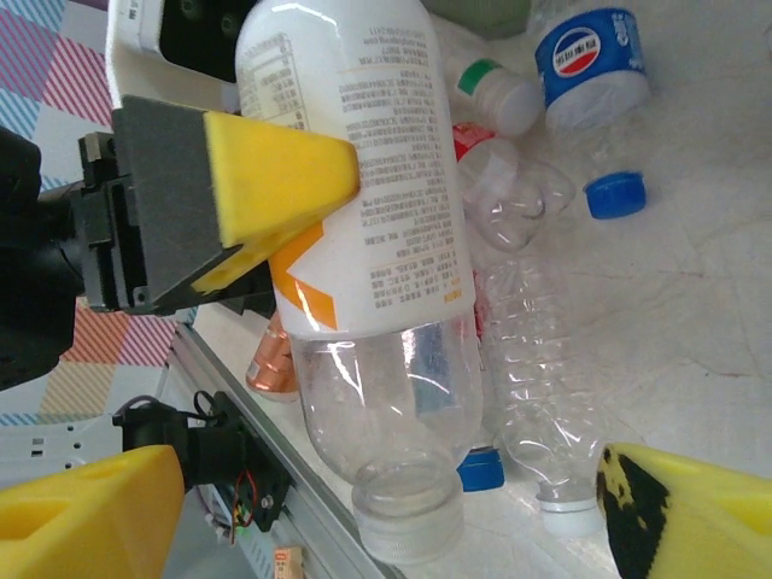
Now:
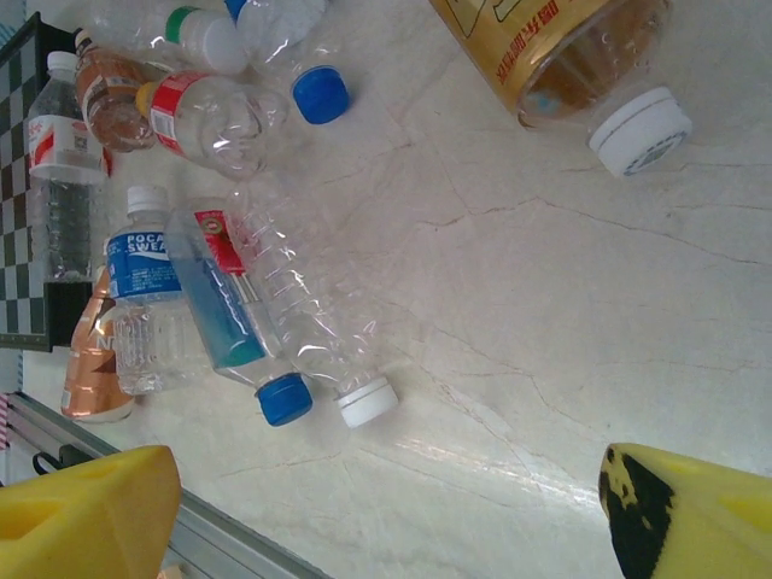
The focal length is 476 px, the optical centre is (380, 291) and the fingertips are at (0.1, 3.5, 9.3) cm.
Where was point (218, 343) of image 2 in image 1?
[426, 392]
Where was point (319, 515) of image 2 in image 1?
out of view
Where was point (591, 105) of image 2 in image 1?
out of view
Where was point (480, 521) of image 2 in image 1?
out of view
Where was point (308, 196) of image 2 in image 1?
[557, 278]
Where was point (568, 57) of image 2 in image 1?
out of view
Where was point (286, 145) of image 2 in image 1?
[553, 225]
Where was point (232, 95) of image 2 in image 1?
[522, 169]
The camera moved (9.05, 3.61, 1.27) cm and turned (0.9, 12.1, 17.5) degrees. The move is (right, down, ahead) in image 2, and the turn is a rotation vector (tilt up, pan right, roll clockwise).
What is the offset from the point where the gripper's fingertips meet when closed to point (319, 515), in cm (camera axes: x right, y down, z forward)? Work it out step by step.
Match in image 1: out of view, so can't triangulate
Depth: about 31.7 cm
Right of the camera: about -4.1 cm
Down from the camera: about 15.1 cm
From the fingertips = (right, down, depth) - fingertips = (-4.1, 15.1, 31.7) - (0.1, 3.5, 9.3) = (-4.2, 11.6, 22.4) cm
Between the fingers? no
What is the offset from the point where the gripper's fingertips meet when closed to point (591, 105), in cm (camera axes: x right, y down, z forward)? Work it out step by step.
Match in image 1: out of view, so can't triangulate
Depth: about 21.1 cm
Right of the camera: about 9.5 cm
Down from the camera: about -8.3 cm
From the fingertips = (right, down, depth) - fingertips = (9.5, -8.3, 21.1) - (0.1, 3.5, 9.3) = (9.4, -11.8, 11.8) cm
Between the fingers? no
